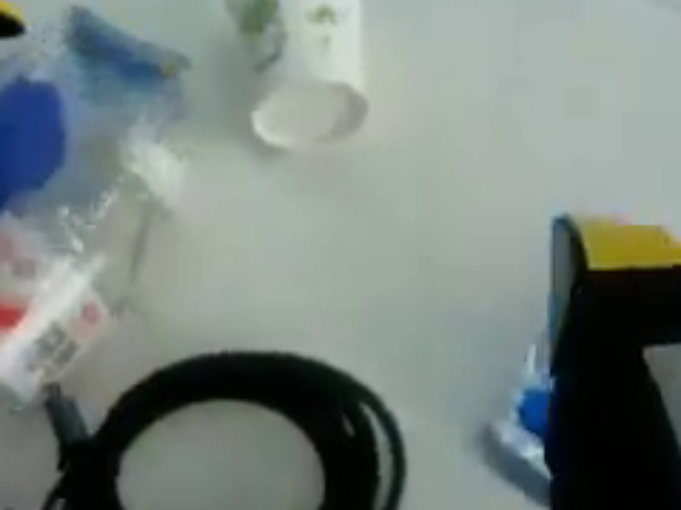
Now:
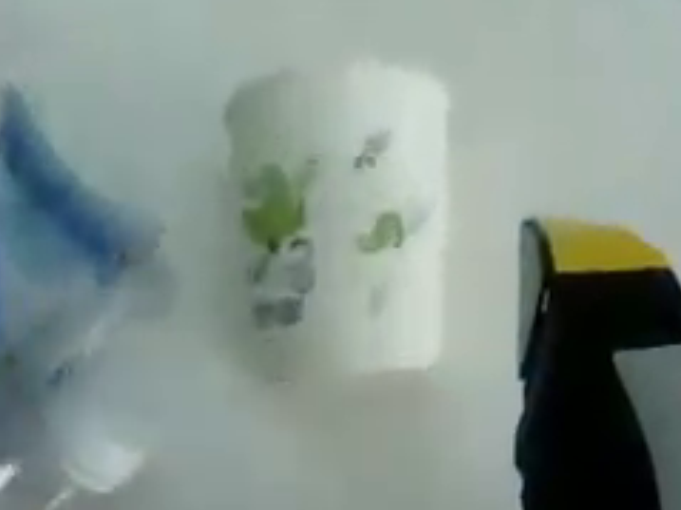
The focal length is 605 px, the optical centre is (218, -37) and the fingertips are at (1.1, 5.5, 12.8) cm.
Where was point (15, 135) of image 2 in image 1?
[85, 31]
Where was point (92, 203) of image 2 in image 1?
[143, 48]
